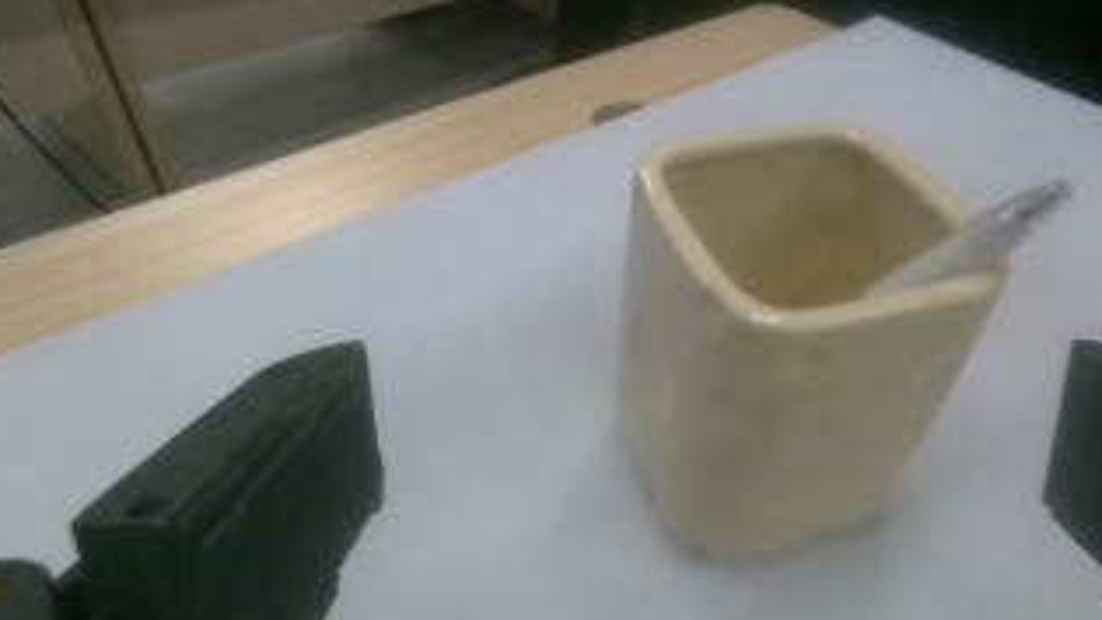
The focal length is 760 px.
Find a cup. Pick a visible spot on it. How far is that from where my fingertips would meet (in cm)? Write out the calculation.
Where the fingertips would meet: at (702, 376), depth ≈ 11.4 cm
Cup: at (795, 341), depth ≈ 16.6 cm
Forward = object depth - fingertip depth = 16.6 - 11.4 = 5.2 cm
Right of the fingertips ≈ 2.5 cm
Down from the fingertips ≈ -0.4 cm
Distance = sqrt(forward^2 + right^2 + down^2) = sqrt(5.2^2 + 2.5^2 + (-0.4)^2) = 5.8 cm
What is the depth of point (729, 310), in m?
0.167
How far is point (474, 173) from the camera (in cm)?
38.7
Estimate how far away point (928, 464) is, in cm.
27.8
